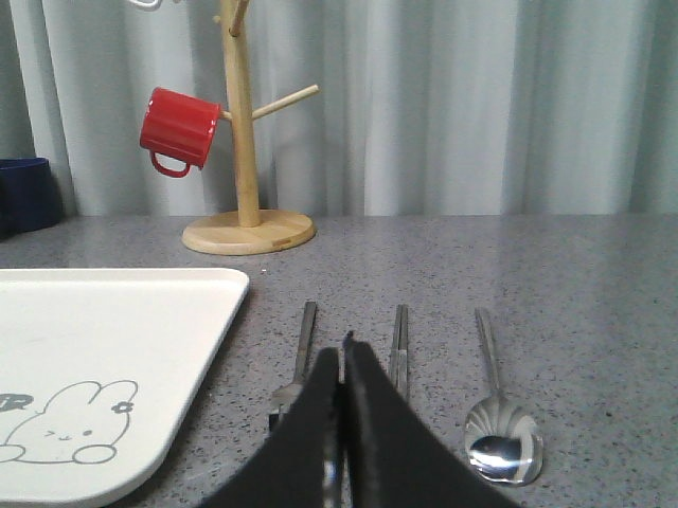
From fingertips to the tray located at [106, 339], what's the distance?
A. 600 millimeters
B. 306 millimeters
B
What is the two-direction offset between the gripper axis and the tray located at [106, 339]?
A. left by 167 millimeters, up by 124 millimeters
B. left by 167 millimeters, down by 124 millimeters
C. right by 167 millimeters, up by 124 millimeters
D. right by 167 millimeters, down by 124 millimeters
B
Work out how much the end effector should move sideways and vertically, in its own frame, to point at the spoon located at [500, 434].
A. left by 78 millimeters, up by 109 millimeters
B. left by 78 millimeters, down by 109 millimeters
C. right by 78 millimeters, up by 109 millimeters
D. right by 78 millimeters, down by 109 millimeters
D
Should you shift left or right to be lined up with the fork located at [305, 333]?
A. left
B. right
A
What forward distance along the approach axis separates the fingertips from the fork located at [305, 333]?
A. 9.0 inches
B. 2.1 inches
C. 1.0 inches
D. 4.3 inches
A
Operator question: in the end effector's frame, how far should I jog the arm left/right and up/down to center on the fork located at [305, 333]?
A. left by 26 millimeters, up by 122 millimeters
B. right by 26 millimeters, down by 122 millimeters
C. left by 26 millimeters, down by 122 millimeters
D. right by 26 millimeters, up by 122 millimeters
C
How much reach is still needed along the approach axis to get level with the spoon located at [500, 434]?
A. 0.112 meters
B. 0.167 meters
A
